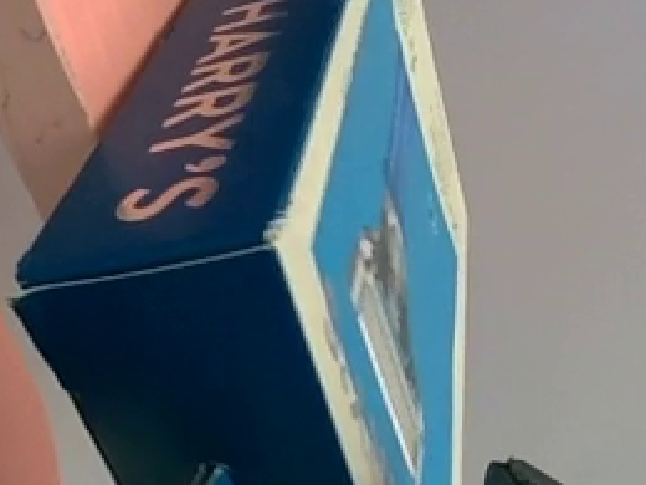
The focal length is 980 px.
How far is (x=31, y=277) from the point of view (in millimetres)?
118

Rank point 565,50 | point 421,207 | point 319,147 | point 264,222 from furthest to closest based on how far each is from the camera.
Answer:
point 565,50
point 421,207
point 319,147
point 264,222

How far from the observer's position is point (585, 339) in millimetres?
463

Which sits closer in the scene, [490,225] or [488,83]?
[488,83]

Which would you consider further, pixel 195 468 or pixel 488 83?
pixel 488 83

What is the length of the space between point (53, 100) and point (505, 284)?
1.086 ft

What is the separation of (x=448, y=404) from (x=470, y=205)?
0.734 ft

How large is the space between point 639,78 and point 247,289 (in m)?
0.313

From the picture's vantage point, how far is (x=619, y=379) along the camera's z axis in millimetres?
473

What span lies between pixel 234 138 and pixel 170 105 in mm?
20

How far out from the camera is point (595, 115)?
40.1cm

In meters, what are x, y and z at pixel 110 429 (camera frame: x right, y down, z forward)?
(-0.028, 0.025, 0.126)

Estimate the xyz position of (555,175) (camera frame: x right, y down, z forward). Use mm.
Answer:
(96, -27, 418)

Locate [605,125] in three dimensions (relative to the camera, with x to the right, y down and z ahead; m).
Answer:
(0.111, -0.045, 0.402)

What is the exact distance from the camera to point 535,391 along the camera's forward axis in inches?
19.10

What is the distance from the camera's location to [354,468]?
128 millimetres

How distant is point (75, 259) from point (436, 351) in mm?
111

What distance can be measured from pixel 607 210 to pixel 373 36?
25.2cm

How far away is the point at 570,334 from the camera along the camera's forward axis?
0.462 m

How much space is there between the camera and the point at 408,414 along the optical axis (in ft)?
0.558

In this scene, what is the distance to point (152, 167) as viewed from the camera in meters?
0.135

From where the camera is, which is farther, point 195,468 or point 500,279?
point 500,279

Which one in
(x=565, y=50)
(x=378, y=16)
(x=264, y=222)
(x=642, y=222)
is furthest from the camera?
(x=642, y=222)
